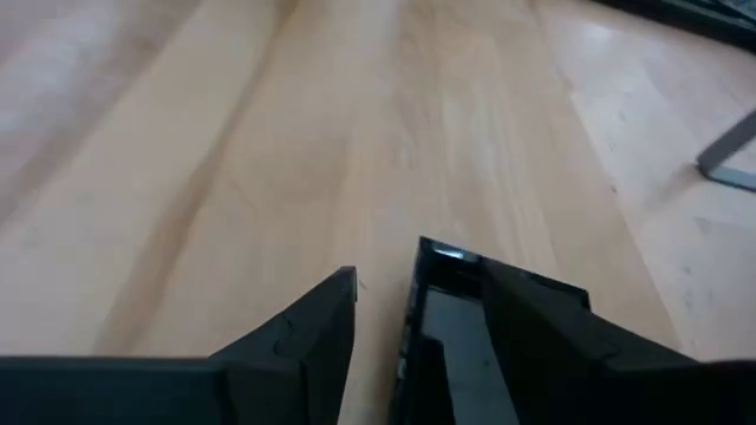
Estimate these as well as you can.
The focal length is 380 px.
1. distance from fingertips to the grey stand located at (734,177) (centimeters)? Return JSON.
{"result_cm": 25.5}
